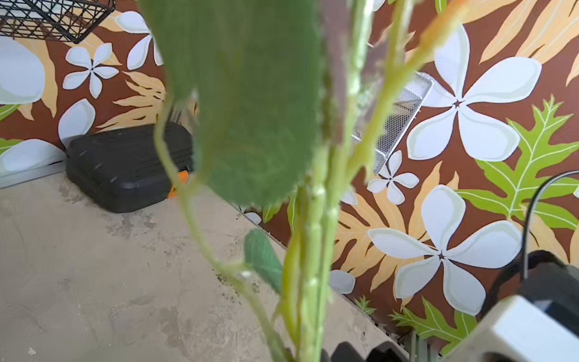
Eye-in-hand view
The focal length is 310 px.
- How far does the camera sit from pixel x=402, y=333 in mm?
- 698mm
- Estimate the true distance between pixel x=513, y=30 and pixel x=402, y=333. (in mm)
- 599mm
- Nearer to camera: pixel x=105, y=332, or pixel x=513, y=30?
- pixel x=105, y=332
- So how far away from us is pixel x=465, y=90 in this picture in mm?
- 514mm
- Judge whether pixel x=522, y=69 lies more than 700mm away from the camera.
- no
